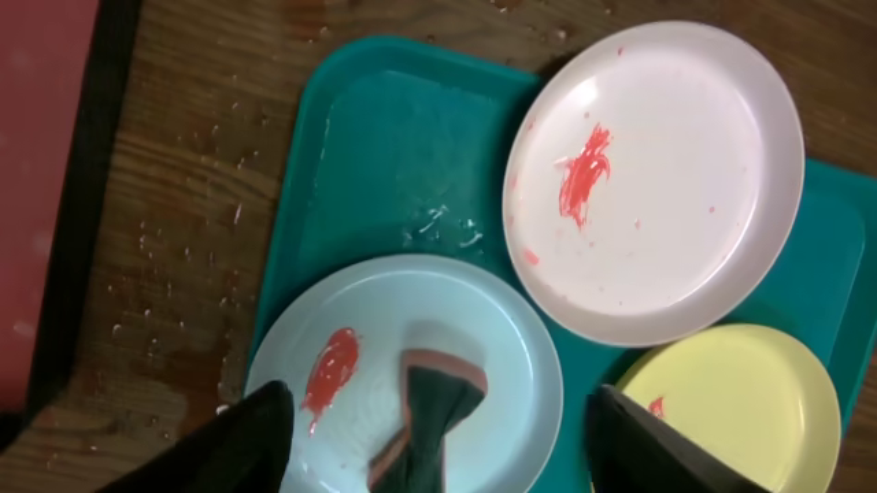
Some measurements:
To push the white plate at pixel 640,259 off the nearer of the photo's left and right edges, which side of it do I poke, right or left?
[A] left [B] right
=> A
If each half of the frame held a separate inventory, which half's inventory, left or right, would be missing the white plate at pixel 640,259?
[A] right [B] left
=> B
